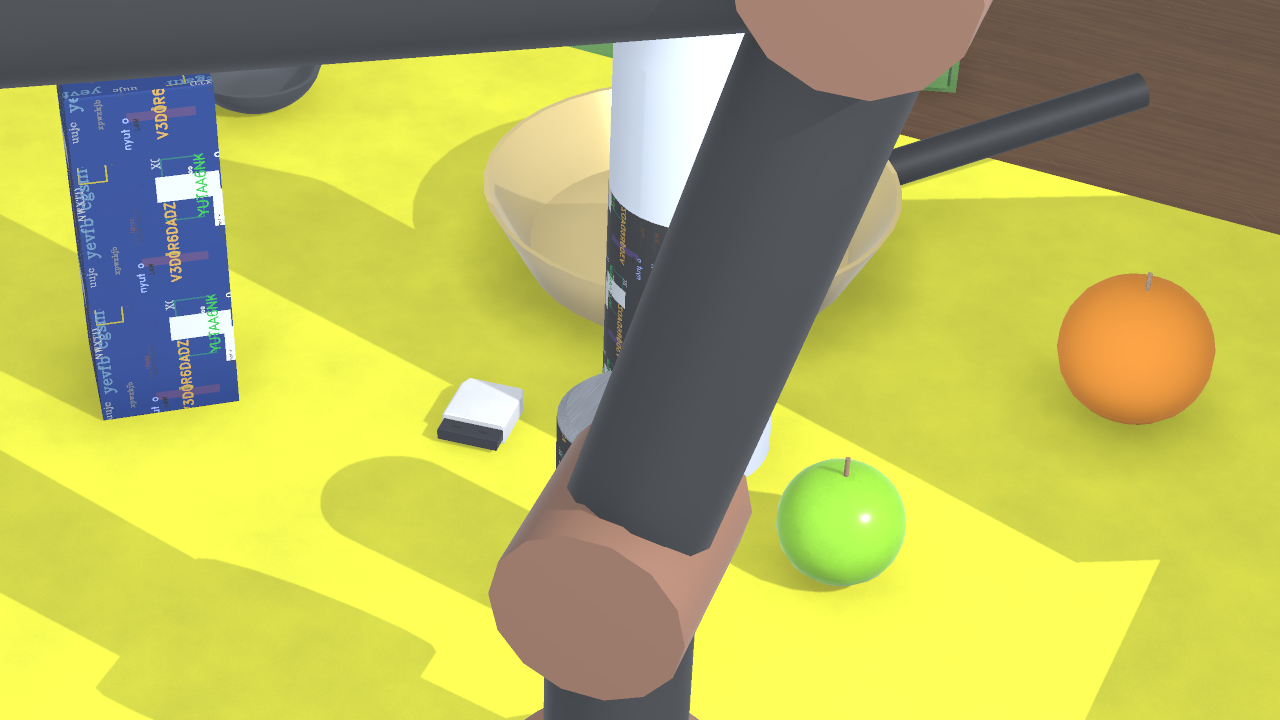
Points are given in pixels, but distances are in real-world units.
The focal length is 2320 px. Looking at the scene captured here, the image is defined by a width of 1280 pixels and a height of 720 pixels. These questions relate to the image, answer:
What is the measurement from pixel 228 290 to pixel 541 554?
0.385 metres

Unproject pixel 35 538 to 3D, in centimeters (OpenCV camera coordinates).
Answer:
(-29.3, 8.6, 112.3)

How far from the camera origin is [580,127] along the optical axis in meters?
1.405

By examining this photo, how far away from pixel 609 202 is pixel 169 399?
0.265m

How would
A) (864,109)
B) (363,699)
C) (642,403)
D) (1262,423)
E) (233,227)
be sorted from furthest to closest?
(233,227), (1262,423), (363,699), (642,403), (864,109)

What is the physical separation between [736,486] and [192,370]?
44.2 centimetres

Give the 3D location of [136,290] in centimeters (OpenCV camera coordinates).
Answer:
(-25.2, -3.5, 116.1)

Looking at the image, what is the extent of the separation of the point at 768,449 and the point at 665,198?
0.597 ft

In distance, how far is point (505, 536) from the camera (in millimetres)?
1137

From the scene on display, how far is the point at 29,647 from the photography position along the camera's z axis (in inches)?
41.76

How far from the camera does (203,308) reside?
3.866 ft

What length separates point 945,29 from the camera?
67.8 centimetres

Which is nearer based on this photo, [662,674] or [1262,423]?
[662,674]

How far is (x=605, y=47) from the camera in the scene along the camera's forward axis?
3.443 m

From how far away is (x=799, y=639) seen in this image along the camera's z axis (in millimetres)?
1083

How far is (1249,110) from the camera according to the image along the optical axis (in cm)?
343.8

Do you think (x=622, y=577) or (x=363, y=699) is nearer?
(x=622, y=577)
